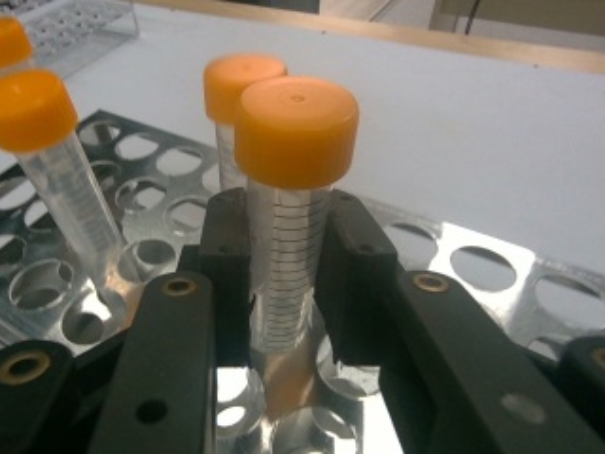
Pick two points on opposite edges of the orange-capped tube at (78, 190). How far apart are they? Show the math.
Real size: about 6.5 cm
Endpoints: (7, 77), (134, 280)
Apparent size = sqrt((134 - 7)^2 + (280 - 77)^2) = 239 px
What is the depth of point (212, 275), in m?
0.075
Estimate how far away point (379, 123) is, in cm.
31.0
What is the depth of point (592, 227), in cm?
22.7
